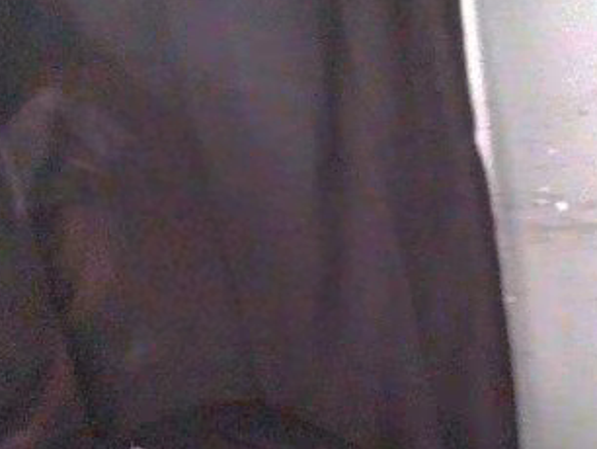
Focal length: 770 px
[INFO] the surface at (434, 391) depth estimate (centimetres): 92.5
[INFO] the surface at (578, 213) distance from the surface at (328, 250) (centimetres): 28.3
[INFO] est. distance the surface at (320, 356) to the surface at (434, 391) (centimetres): 14.9
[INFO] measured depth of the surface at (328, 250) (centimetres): 89.8
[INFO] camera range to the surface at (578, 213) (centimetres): 80.9
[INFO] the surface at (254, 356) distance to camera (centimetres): 90.2
